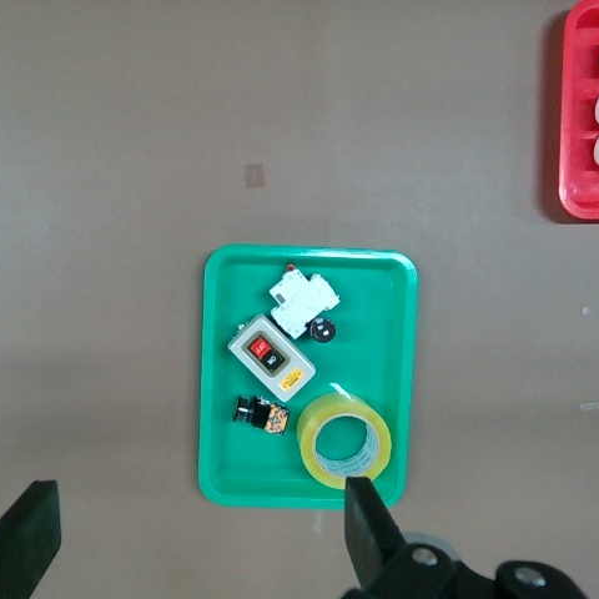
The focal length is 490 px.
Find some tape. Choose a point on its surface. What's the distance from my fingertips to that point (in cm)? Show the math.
Where the fingertips would meet: pixel (204, 487), depth ≈ 16.4 cm
Tape: pixel (311, 439), depth ≈ 58.7 cm
Ahead = object depth - fingertip depth = 58.7 - 16.4 = 42.3 cm
Right of the fingertips ≈ 10.3 cm
Down from the fingertips ≈ 10.2 cm
Total distance = √(ahead² + right² + down²) = √(42.3² + 10.3² + 10.2²) = 44.7 cm
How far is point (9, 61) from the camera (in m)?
0.593
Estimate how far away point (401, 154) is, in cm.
60.7
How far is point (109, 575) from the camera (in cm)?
64.8
